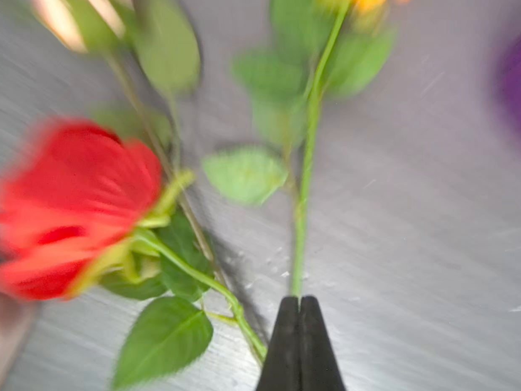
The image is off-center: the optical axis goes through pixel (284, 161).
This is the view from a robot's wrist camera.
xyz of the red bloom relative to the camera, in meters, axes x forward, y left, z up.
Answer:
(0.115, 0.091, -0.017)
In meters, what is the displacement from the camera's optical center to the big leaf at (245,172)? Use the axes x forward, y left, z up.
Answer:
(0.174, 0.030, -0.010)
